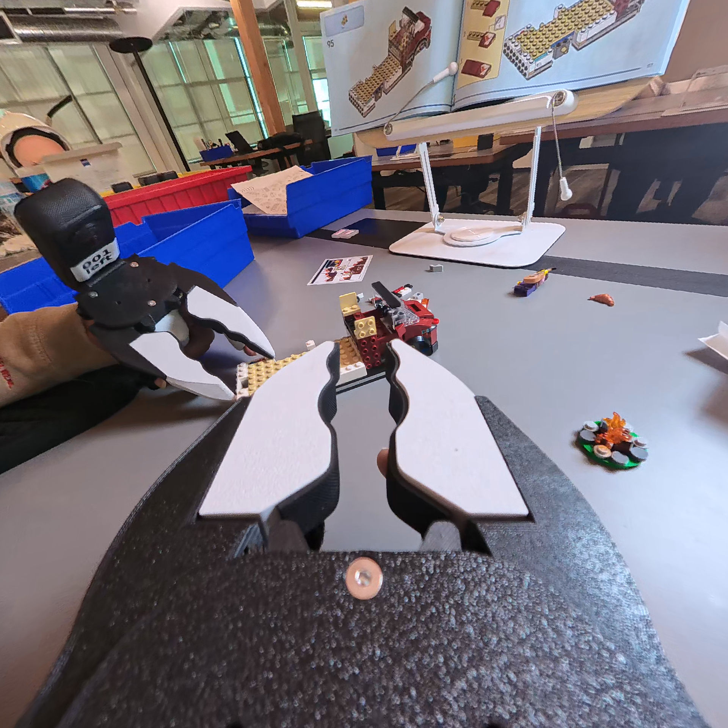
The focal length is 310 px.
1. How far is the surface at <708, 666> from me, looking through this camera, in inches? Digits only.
4.4
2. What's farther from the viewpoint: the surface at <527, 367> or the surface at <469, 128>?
surface at <469, 128>
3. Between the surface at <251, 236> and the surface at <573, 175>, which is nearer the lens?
surface at <251, 236>
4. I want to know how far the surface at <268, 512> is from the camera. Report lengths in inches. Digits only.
2.5
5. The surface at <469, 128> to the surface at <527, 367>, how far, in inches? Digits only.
11.4
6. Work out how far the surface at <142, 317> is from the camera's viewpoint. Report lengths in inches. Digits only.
9.8
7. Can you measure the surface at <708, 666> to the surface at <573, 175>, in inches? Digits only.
176.4
